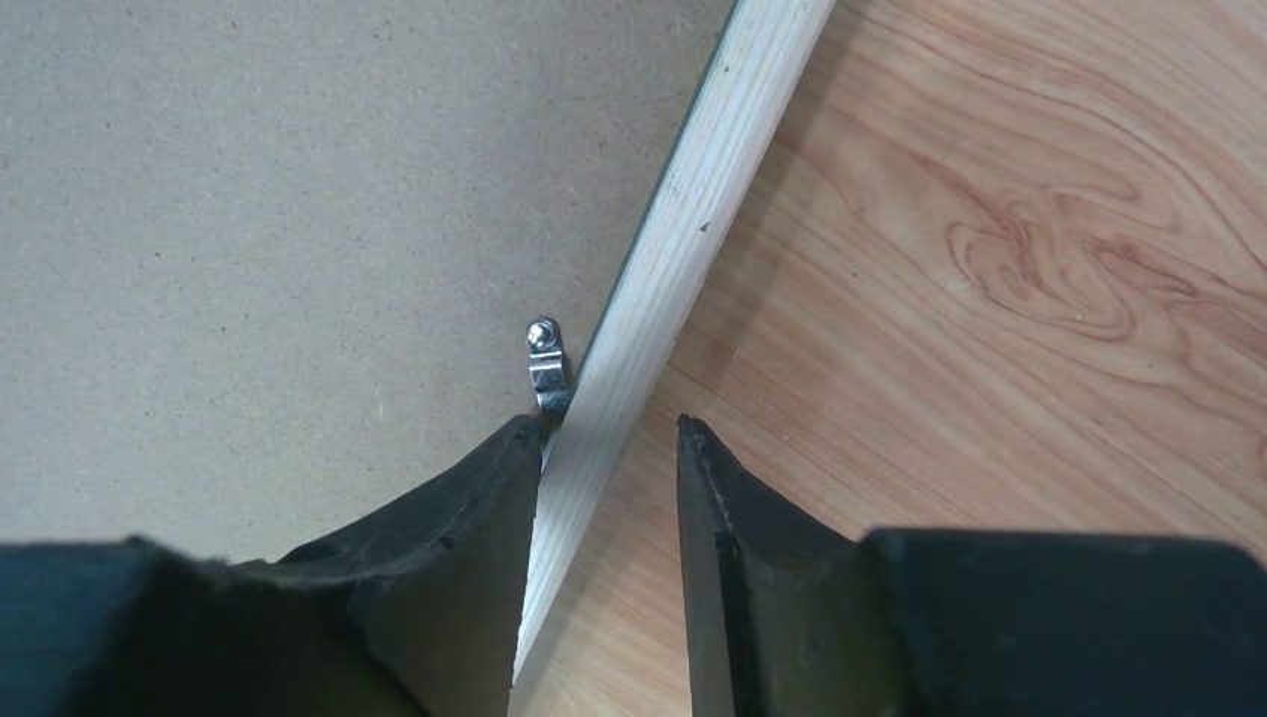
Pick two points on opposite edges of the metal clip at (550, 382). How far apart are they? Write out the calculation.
Actual size: about 2.5 cm
Edges: (538, 318), (558, 421)
Size in the image = sqrt((558 - 538)^2 + (421 - 318)^2) = 105 px
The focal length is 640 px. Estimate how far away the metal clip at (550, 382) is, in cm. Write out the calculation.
Depth = focal length * actual size / size in the image = 640 * 2.5 / 105 = 15.2 cm
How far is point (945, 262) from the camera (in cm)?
13.9
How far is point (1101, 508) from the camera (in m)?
0.151
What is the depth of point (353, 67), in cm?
13.3
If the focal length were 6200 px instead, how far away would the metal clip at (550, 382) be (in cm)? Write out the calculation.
Depth = focal length * actual size / size in the image = 6200 * 2.5 / 105 = 147.6 cm
